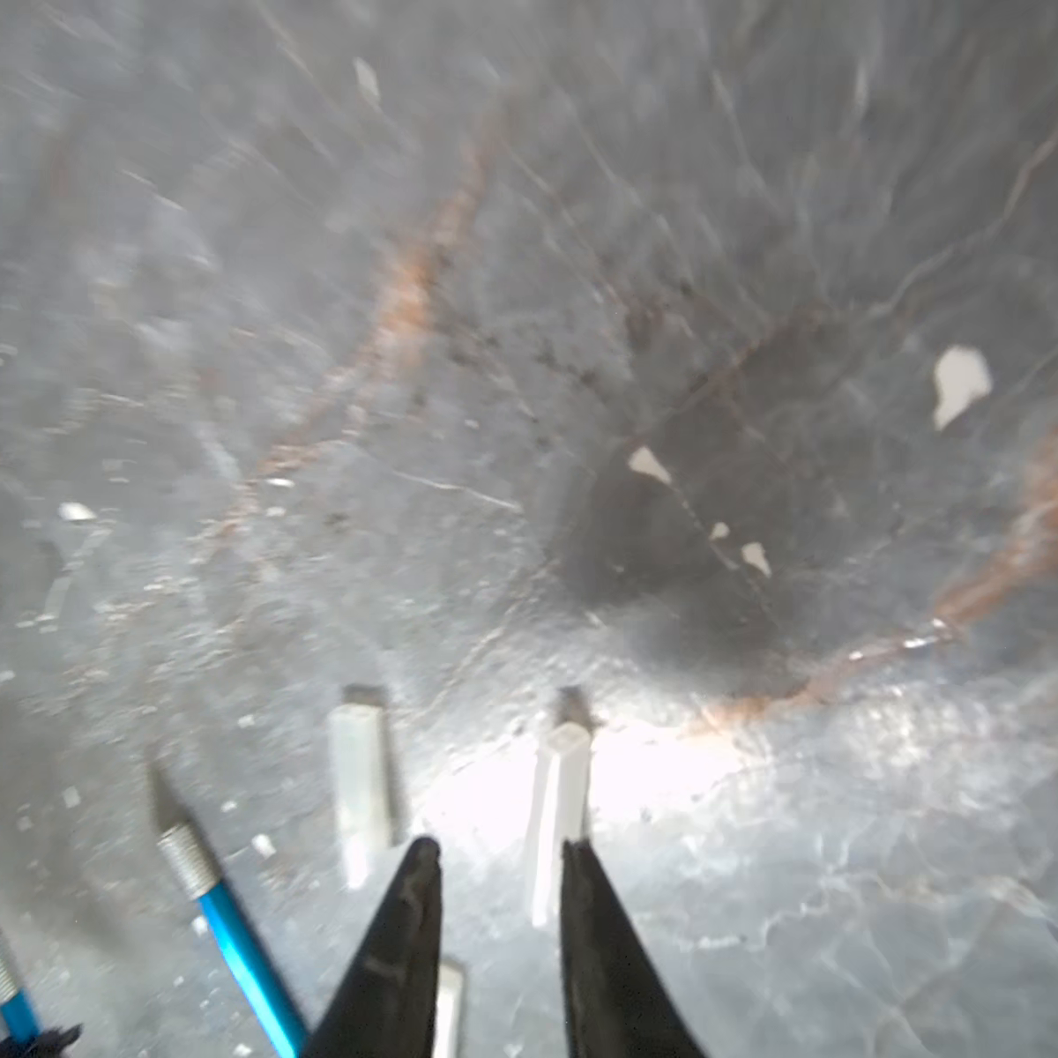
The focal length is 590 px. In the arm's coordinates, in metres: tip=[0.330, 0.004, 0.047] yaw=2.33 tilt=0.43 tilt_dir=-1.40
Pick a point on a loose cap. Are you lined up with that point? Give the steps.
Loose cap: pixel (557, 796)
Spot straight below the gripper: (574, 737)
Offset right in the picture ≈ -0.002 m
Offset up in the picture ≈ -0.014 m
Picture right, in the arm's axes = (cos(yaw), sin(yaw)) = (cos(2.33), sin(2.33)) = (-0.688, 0.725)
Picture up, in the arm's axes = (-sin(yaw), cos(yaw)) = (-0.725, -0.688)
Move = offset right * picture right + offset up * picture up = -0.002 * (-0.688, 0.725) + (-0.014) * (-0.725, -0.688) = (0.012, 0.008) m
Goal = tip + move = (0.330, 0.004) + (0.012, 0.008) = (0.342, 0.012) m
Distance to move = sqrt(0.012^2 + 0.008^2) = 0.014 m
Lined up (within 0.02 m)? 0.014 < 0.02, so yes
